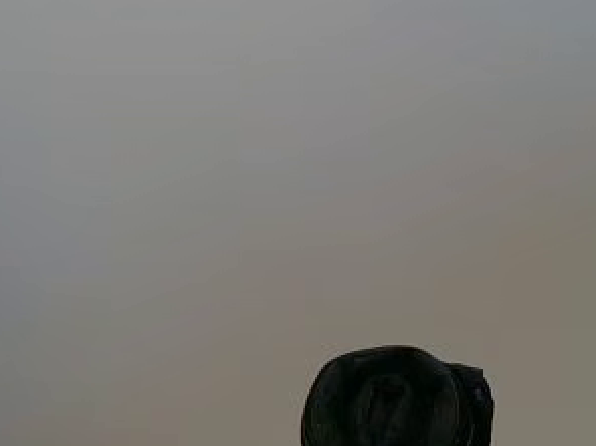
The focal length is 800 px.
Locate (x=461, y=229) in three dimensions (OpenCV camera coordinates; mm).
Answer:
(90, 3, 430)

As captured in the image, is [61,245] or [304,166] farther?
[61,245]

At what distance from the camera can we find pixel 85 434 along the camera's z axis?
51.1 cm

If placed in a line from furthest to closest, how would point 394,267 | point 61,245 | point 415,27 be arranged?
1. point 61,245
2. point 394,267
3. point 415,27

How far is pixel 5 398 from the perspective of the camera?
0.516 metres

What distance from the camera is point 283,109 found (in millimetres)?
435

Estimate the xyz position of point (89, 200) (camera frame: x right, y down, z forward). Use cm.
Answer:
(-11.9, -1.2, 47.1)

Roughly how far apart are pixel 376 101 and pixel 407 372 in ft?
0.919

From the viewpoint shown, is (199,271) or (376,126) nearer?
(376,126)

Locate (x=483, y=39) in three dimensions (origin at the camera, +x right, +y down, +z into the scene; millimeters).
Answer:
(96, -94, 404)

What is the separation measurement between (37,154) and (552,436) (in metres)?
0.339

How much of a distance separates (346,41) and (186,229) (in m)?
0.140

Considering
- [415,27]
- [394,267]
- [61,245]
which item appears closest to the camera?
[415,27]

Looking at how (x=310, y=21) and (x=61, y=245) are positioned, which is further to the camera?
(x=61, y=245)

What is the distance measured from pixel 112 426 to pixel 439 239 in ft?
0.782

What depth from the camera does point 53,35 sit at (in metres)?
0.452

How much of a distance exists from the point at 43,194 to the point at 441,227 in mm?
231

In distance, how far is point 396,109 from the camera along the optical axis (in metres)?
0.422

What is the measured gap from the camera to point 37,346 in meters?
0.502

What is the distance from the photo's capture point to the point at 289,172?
442 millimetres

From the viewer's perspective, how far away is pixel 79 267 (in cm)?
48.3

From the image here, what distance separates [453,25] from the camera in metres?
0.406

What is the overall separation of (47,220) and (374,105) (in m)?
0.205
